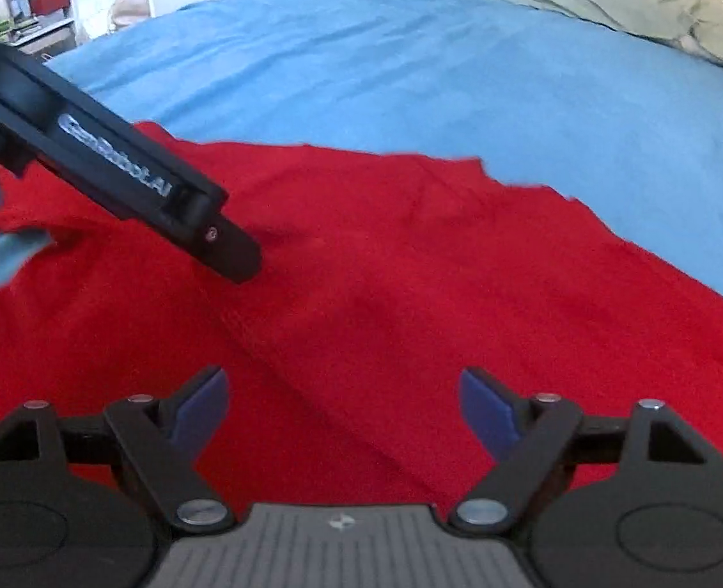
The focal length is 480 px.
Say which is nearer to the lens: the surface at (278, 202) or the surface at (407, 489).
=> surface at (407, 489)
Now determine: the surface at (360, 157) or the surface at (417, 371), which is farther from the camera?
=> surface at (360, 157)
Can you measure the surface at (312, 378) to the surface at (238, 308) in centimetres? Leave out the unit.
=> 6
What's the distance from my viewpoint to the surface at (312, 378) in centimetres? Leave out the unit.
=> 21
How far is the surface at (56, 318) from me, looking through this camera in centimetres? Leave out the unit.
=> 23
